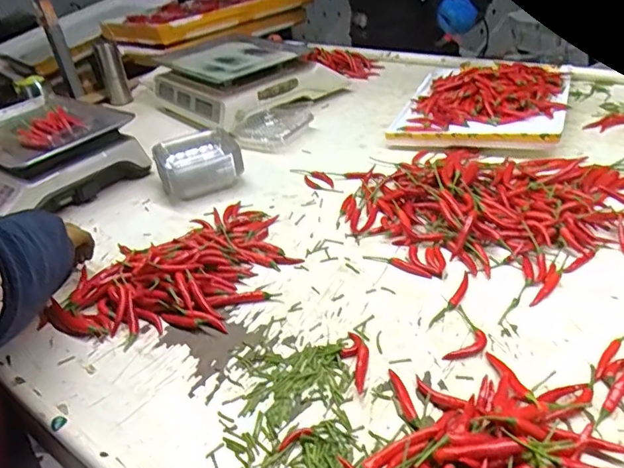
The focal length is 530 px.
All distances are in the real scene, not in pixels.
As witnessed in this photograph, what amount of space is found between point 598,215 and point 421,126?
390mm

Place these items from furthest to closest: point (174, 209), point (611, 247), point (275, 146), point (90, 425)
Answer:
1. point (275, 146)
2. point (174, 209)
3. point (611, 247)
4. point (90, 425)

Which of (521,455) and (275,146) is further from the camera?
(275,146)

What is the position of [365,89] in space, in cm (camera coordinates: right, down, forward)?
(13.4, -36.3, 133.6)

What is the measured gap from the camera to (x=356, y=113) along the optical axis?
3.944 ft

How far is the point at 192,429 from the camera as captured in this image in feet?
1.705

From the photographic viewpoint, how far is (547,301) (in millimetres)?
614

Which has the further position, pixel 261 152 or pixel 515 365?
pixel 261 152

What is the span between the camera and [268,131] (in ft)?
3.840

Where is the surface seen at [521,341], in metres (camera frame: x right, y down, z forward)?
(0.224, 0.115, 0.569)

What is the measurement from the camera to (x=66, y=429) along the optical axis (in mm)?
519

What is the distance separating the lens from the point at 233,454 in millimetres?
493

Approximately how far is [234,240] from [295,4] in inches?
60.15

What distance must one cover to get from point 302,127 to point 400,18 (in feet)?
2.510

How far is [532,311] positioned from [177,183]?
596 millimetres

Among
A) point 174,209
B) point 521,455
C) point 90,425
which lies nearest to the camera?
point 521,455

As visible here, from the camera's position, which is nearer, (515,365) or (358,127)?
(515,365)

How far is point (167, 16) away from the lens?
2130mm

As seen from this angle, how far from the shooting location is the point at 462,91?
3.534 ft

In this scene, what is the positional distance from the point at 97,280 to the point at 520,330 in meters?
0.532

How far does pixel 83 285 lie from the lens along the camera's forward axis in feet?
2.337

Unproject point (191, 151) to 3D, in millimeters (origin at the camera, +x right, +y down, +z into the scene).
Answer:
(-230, -158, 1018)

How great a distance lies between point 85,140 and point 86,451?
638 millimetres
